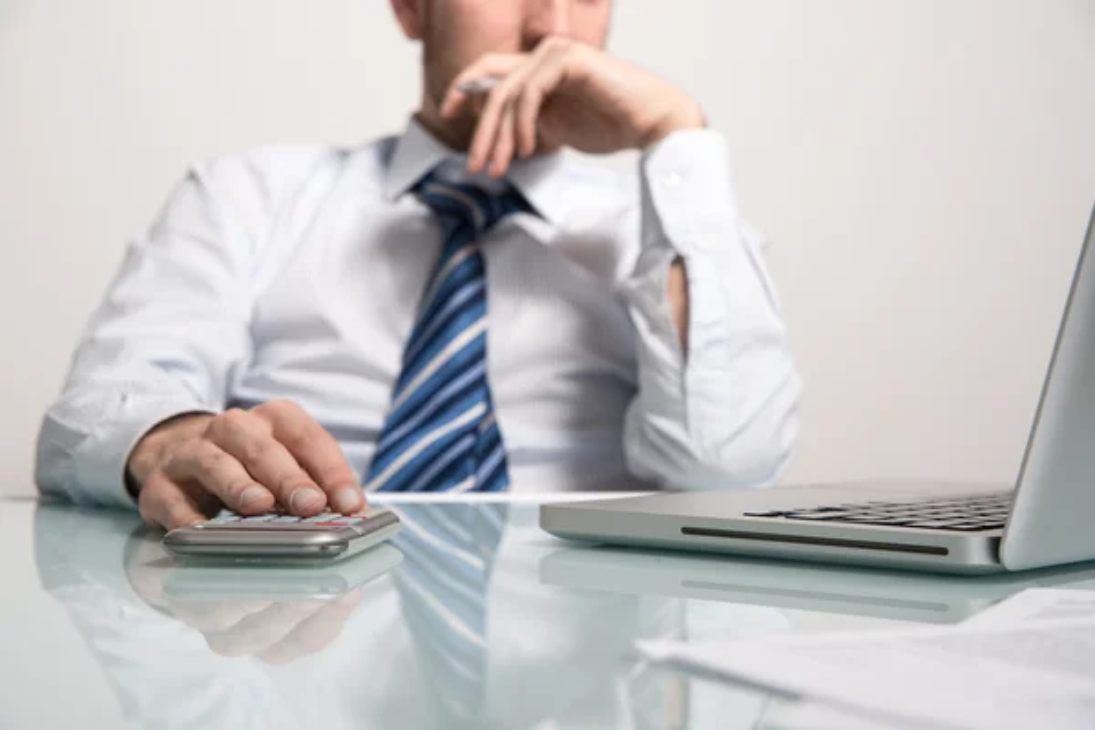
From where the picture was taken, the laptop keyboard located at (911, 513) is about 87 cm away.
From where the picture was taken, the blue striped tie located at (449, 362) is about 135 cm away.
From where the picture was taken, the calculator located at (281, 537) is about 82 cm away.
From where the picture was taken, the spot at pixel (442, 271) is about 139 cm away.
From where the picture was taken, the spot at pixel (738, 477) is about 131 cm away.
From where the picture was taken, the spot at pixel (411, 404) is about 133 cm away.
